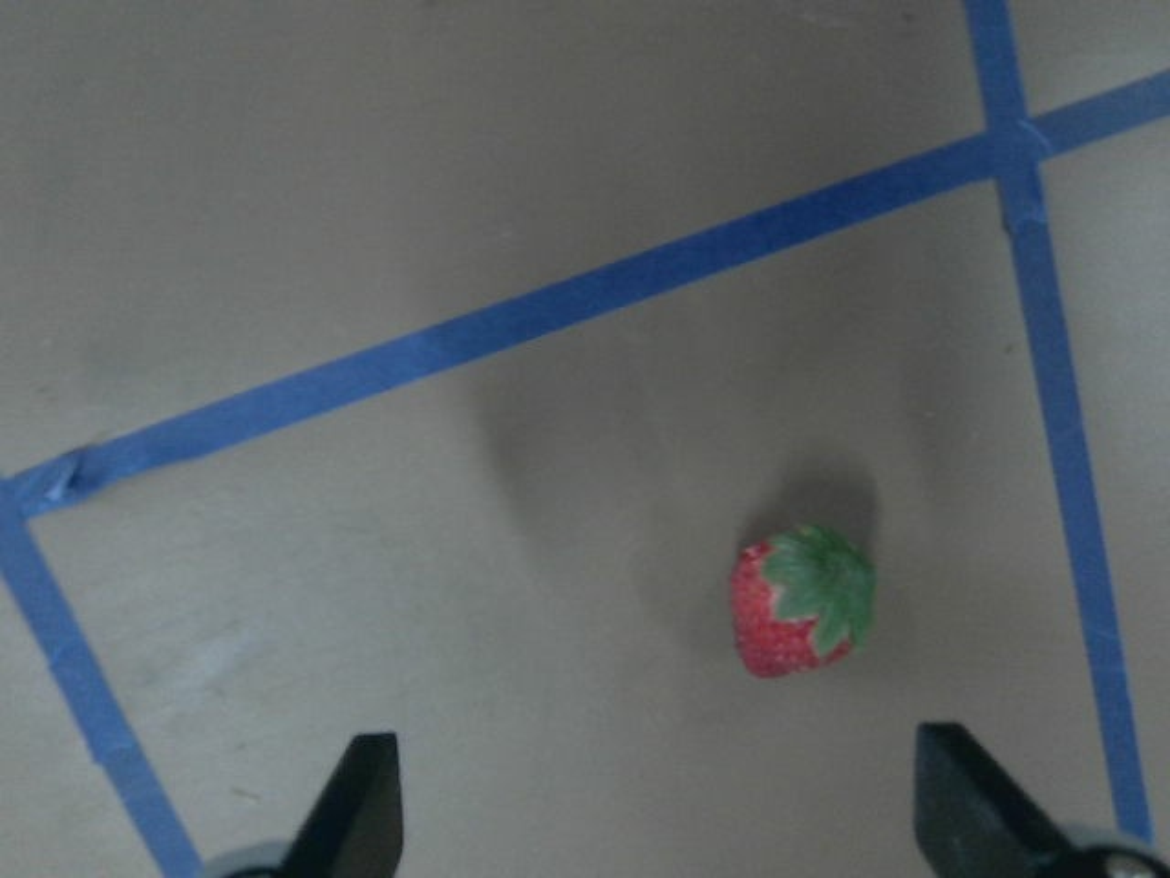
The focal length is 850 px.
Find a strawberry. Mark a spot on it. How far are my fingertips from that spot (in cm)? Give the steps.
Where the fingertips would meet: pixel (652, 747), depth ≈ 16.0 cm
Strawberry: pixel (801, 584), depth ≈ 18.1 cm
Ahead = object depth - fingertip depth = 18.1 - 16.0 = 2.1 cm
Right of the fingertips ≈ 3.3 cm
Down from the fingertips ≈ -2.7 cm
Distance = √(ahead² + right² + down²) = √(2.1² + 3.3² + (-2.7)²) = 4.8 cm
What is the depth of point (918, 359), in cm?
20.3
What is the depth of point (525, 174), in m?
0.183
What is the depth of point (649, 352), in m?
0.194
